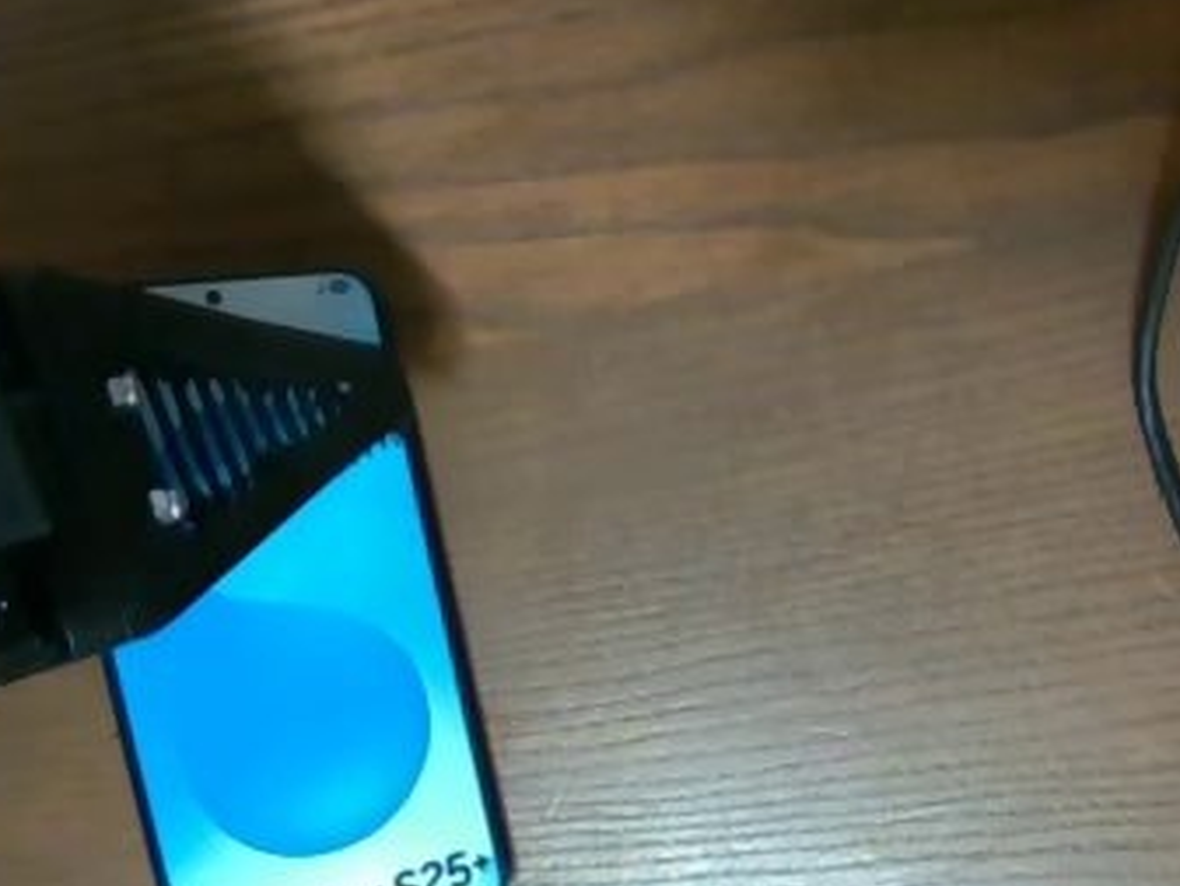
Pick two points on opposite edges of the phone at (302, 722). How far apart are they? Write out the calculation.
Physical size ≈ 8.4 cm
Edges: (132, 765), (469, 682)
Size in pixels = √((469 - 132)² + (765 - 682)²) = 347 px
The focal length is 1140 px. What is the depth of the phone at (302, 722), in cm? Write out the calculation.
Distance from the camera = focal length · physical size / size in pixels = 1140 · 8.4 / 347 = 27.6 cm
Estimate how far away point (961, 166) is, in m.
0.248
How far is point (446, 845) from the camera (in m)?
0.273
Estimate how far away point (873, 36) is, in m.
0.249
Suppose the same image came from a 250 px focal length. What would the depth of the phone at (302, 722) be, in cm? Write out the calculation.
Distance from the camera = focal length · physical size / size in pixels = 250 · 8.4 / 347 = 6.1 cm
